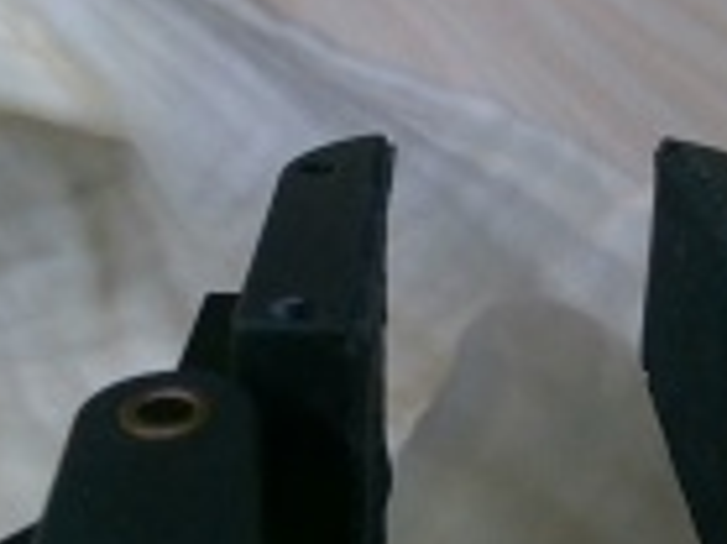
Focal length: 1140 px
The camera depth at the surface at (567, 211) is 0.148 m.
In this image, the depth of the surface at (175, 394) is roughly 0.072 m.
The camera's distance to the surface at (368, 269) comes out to 0.080 m.
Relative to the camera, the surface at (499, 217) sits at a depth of 0.147 m.
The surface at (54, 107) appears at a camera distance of 0.147 m.
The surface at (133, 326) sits 0.154 m from the camera.
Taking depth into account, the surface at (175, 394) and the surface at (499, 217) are 0.081 m apart.
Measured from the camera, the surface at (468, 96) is 0.167 m away.
